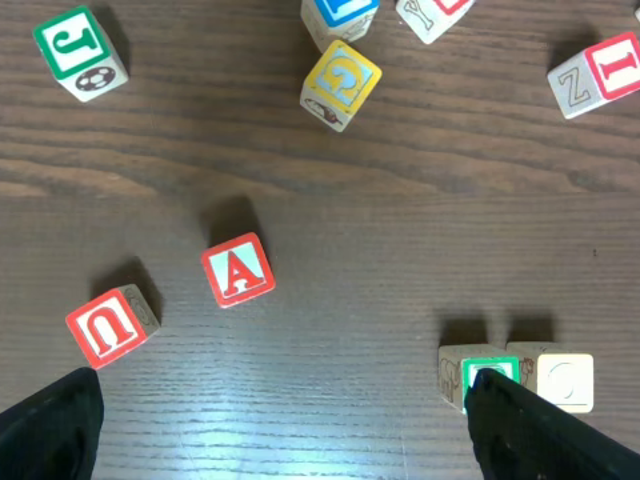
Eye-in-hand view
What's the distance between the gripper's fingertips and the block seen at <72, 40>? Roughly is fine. 205 millimetres.
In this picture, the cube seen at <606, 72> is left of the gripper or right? Right.
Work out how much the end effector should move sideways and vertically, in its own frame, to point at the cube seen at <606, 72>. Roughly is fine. 170 millimetres right; 53 millimetres up.
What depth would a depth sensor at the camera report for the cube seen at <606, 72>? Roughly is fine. 224 millimetres.
